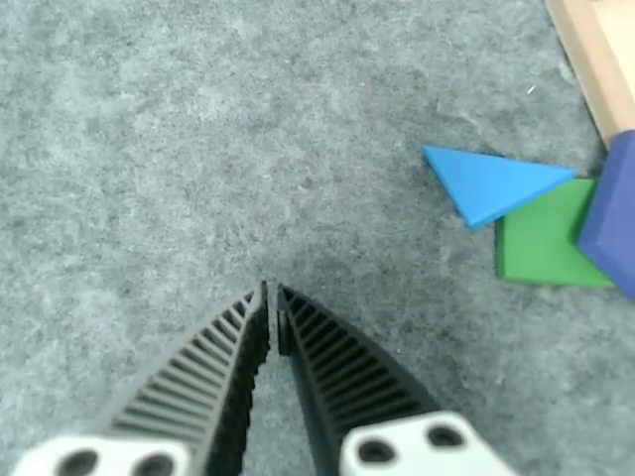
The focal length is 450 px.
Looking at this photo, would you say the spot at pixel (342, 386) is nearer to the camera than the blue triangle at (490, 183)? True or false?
True.
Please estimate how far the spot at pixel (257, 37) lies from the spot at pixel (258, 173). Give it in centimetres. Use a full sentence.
A string stretched from the spot at pixel (257, 37) to the spot at pixel (258, 173) would measure 5.1 centimetres.
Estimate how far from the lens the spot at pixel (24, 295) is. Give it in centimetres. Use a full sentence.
From where the picture was taken, the spot at pixel (24, 295) is about 14.3 centimetres away.
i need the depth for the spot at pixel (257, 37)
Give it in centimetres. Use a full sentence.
The spot at pixel (257, 37) has a depth from the camera of 16.2 centimetres.
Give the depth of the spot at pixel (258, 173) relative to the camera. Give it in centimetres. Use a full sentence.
The distance from the camera to the spot at pixel (258, 173) is 15.1 centimetres.
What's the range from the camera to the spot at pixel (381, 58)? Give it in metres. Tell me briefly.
The depth of the spot at pixel (381, 58) is 0.160 metres.
